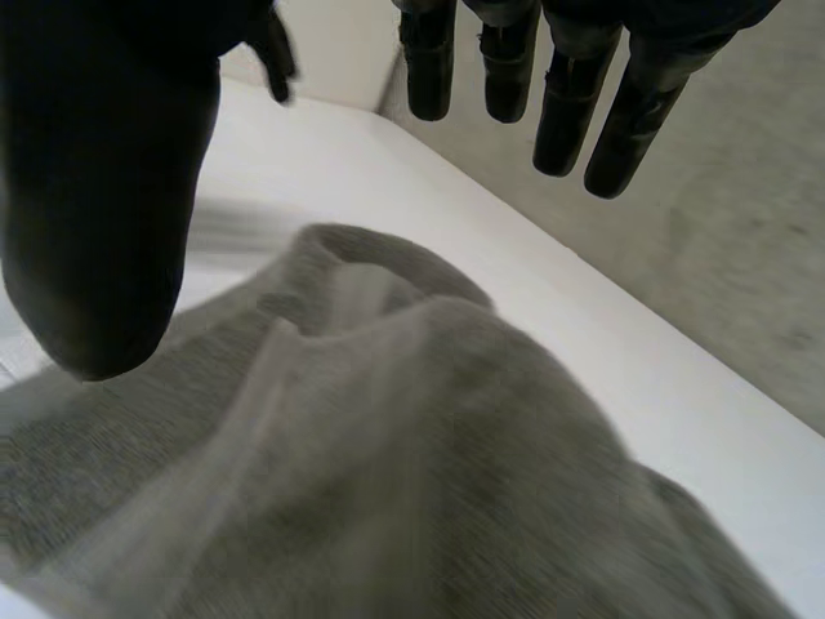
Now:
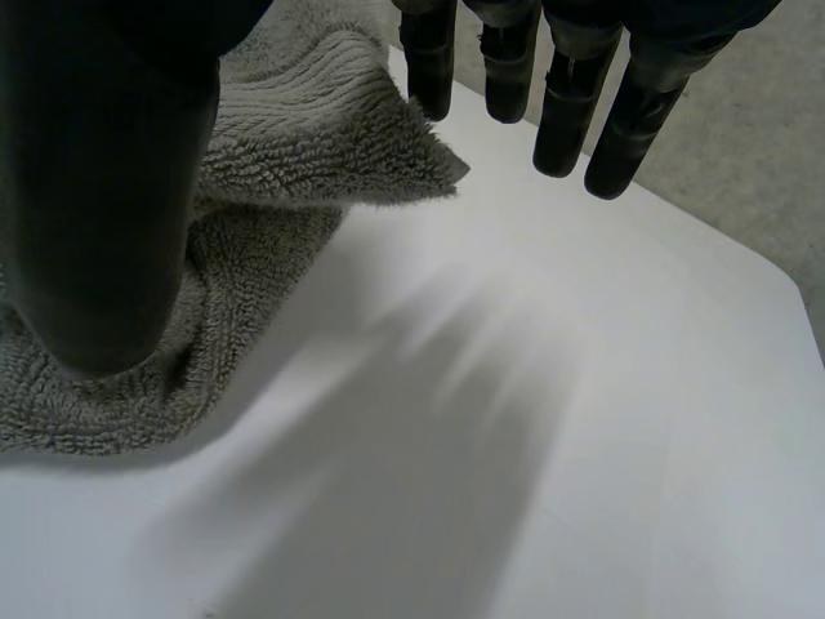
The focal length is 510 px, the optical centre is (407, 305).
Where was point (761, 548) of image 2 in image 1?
out of view
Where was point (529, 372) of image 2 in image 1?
out of view
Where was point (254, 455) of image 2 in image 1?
out of view
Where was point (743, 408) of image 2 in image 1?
out of view
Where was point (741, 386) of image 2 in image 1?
out of view
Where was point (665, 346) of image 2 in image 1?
out of view
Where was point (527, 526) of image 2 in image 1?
out of view
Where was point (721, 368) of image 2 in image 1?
out of view
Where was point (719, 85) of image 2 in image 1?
out of view
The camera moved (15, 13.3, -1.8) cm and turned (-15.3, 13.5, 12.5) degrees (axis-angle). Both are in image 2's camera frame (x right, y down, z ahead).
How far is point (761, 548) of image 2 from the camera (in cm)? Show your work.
Match in image 1: out of view, so can't triangulate
Estimated depth ≈ 26.9 cm
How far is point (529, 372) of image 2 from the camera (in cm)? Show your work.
Match in image 1: out of view, so can't triangulate
Estimated depth ≈ 30.5 cm
